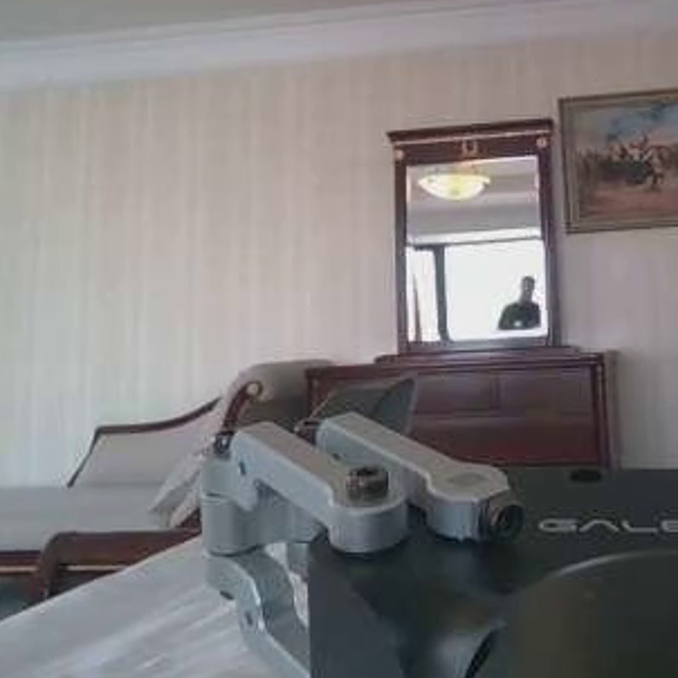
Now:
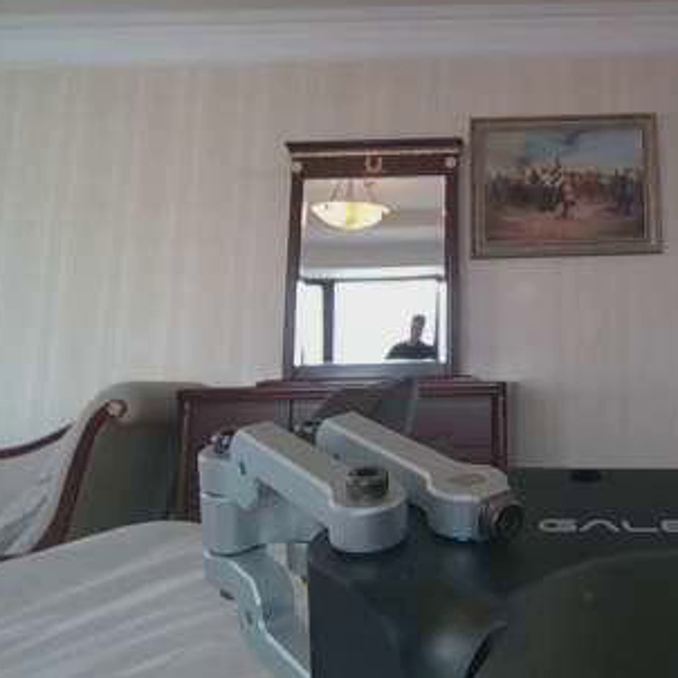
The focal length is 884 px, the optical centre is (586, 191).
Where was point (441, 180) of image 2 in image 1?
[534, 159]
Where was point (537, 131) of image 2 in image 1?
[624, 107]
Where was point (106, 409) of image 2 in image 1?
[245, 390]
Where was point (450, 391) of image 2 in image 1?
[550, 363]
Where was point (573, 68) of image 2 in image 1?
[656, 42]
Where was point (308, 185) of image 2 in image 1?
[411, 171]
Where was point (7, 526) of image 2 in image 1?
[172, 492]
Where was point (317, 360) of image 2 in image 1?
[431, 332]
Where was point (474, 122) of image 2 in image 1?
[562, 102]
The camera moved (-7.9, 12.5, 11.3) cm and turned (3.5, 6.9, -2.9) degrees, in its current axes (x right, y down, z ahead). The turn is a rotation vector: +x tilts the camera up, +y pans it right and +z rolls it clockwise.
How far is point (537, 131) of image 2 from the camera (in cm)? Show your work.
Match in image 1: (624, 107)
Lens distortion: small
Without the rotation = (624, 107) rotated by (-3.5, -6.9, 2.9) degrees = (520, 161)
Disparity in y = 161 − 131 = 30 px
Pixels from centre = 161 − 191 = -30 px
Depth = (focal length × move down − pixels from centre × move ahead) / disparity = (884 × 12.5 − (-30) × 11.3) / 30 = (11050 − (-339)) / 30 = 11389 / 30 = 379.6 cm
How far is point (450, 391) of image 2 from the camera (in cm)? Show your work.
Match in image 1: (550, 363)
Lens distortion: small
Without the rotation = (550, 363) rotated by (-3.5, -6.9, 2.9) degrees = (431, 418)
Disparity in y = 418 − 391 = 27 px
Pixels from centre = 418 − 191 = 227 px
Depth = (focal length × move down − pixels from centre × move ahead) / disparity = (884 × 12.5 − 227 × 11.3) / 27 = (11050 − 2565.1) / 27 = 8484.9 / 27 = 314.3 cm
